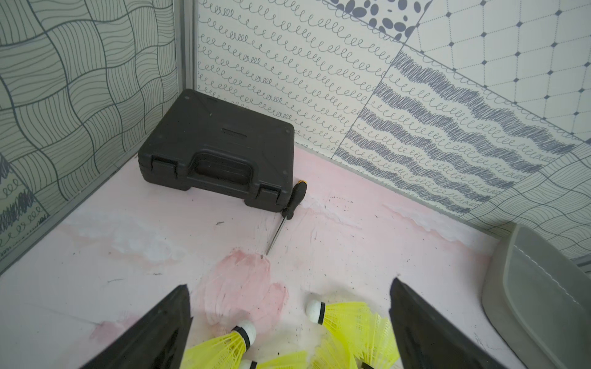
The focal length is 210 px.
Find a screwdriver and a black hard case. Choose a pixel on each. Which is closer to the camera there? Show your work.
Screwdriver: at (298, 192), depth ≈ 39.4 cm
Black hard case: at (216, 146), depth ≈ 33.6 cm
Compare the depths: 33.6 < 39.4
Closer to the camera: black hard case
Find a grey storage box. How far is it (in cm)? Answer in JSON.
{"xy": [536, 291], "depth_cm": 49.6}
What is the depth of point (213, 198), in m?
0.352
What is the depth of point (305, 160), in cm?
49.6
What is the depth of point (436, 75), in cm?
39.0
